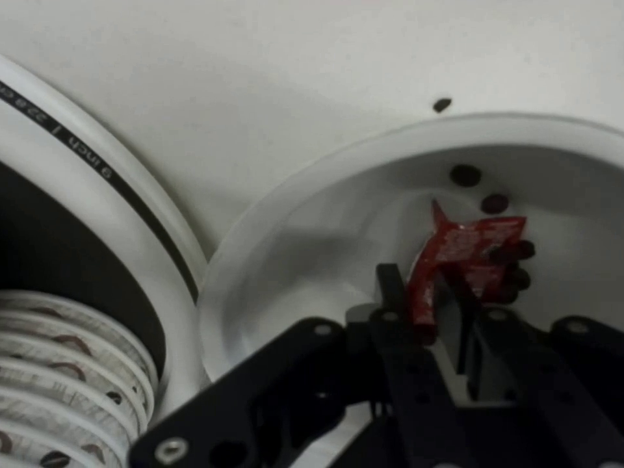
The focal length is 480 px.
Between the tray at (138, 247) and the bowl at (519, 132), the object deeper in the scene is the tray.
In this image, the depth of point (223, 135) is roughly 16.2 cm.
By my estimate, point (119, 90) is 15.4 cm from the camera.
Of point (272, 292) and point (116, 206), nearest the camera position is point (116, 206).
Going straight from point (119, 90) to point (164, 279) covers 6.2 cm.
The z-distance from the camera to point (74, 219) is 15.0 cm.
From the lens, point (89, 49) is about 14.6 cm away.
